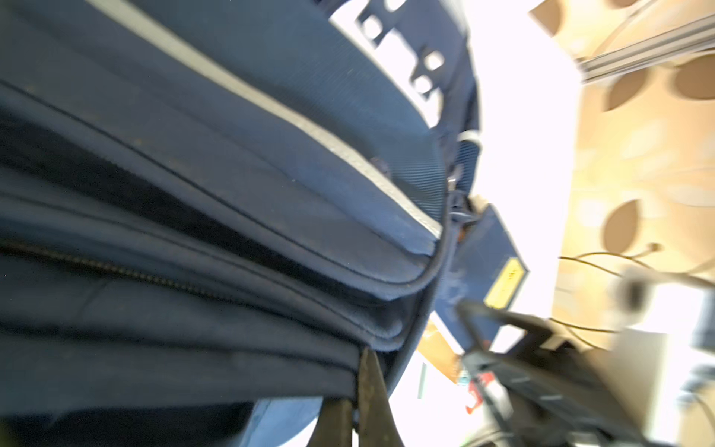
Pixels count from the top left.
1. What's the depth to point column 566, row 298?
Somewhere near 57.4 cm.
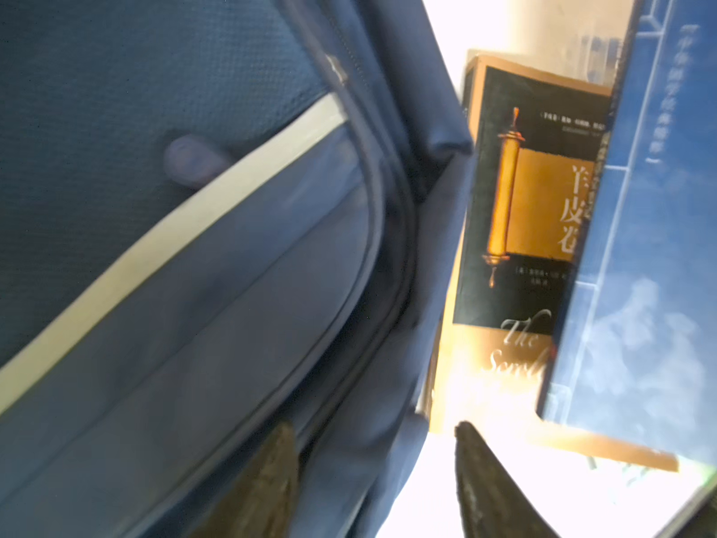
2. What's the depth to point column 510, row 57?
Somewhere near 17.7 cm.
